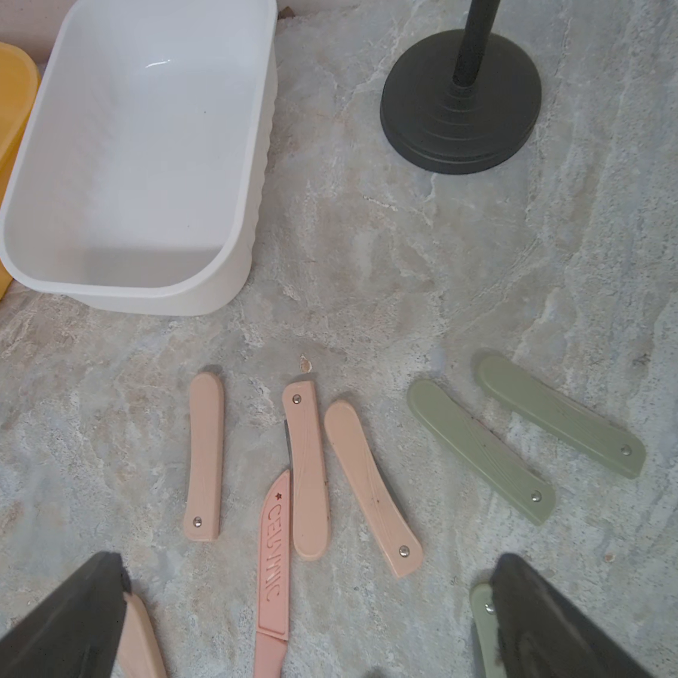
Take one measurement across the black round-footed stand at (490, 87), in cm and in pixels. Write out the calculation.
Real size ≈ 10.8 cm
Edge pixels: (430, 36), (534, 124)
Size in pixels = sqrt((534 - 430)^2 + (124 - 36)^2) = 136 px
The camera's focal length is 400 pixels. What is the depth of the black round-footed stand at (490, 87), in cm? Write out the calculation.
Distance = focal length * real size / size in pixels = 400 * 10.8 / 136 = 31.8 cm
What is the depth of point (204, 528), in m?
0.251
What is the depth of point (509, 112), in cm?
29.5
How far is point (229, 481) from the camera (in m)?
0.265
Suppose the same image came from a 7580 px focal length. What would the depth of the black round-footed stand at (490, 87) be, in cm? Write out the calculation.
Distance = focal length * real size / size in pixels = 7580 * 10.8 / 136 = 601.9 cm
